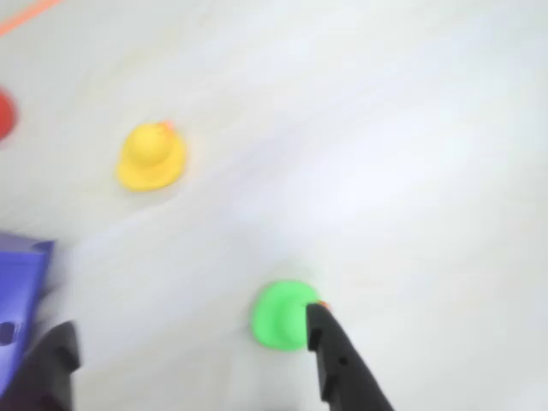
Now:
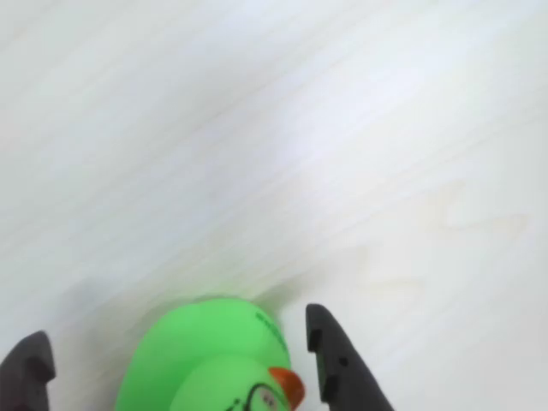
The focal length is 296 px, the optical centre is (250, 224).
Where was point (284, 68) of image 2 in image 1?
[319, 206]
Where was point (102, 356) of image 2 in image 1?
[213, 358]
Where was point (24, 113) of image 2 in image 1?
[184, 224]
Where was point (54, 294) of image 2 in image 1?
[191, 320]
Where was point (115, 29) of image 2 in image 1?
[232, 184]
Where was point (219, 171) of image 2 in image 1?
[281, 259]
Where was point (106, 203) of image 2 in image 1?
[221, 273]
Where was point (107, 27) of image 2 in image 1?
[228, 183]
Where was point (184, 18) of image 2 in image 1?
[267, 179]
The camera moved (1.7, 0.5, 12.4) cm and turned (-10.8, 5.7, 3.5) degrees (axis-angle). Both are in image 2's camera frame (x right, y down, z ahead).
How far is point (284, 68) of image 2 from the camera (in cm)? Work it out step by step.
Same point in image 1: (319, 206)
Lens distortion: small
Without the rotation = (319, 206) rotated by (10.8, -5.7, -3.5) degrees = (287, 146)
Shift in y = 146 - 68 = 78 px
Pixels from centre = 146 - 224 = -78 px
Depth = (focal length * move down - pixels from centre * move ahead) / shift = (296 * 0.5 - (-78) * 12.4) / 78 = (148 - (-967.2)) / 78 = 1115.2 / 78 = 14.3 cm
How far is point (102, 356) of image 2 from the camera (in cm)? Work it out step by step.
Same point in image 1: (213, 358)
Lens distortion: small
Without the rotation = (213, 358) rotated by (10.8, -5.7, -3.5) degrees = (192, 300)
Shift in x = 192 - 102 = 90 px
Pixels from centre = 192 - 250 = -58 px
Depth = (focal length * move right - pixels from centre * move ahead) / shift = (296 * 1.7 - (-58) * 12.4) / 90 = (503.2 - (-719.2)) / 90 = 1222.4 / 90 = 13.6 cm
